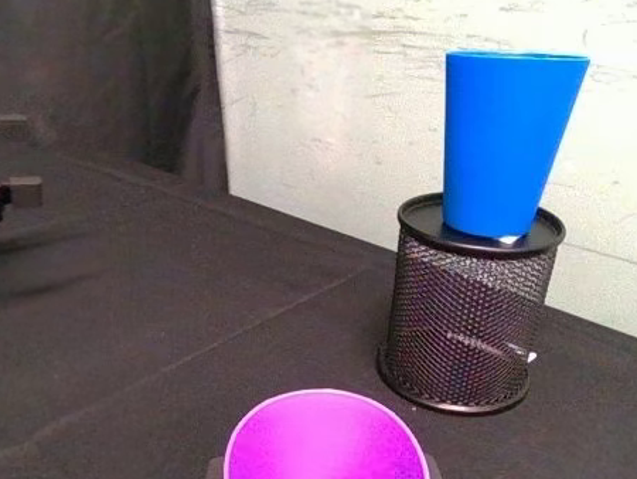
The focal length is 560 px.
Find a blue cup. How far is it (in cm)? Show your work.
Position in the image: (510, 99)
Opposite edges: (513, 236), (517, 53)
Apparent size = sqrt((517 - 513)**2 + (236 - 53)**2) = 183 px
True size ~ 8.5 cm
Distance from the camera = focal length * true size / apparent size = 560 * 8.5 / 183 = 26.0 cm
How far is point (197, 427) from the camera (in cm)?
29.2
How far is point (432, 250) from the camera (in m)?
0.273
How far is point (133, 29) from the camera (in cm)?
87.3
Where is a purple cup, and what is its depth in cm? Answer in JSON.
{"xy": [327, 474], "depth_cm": 17.1}
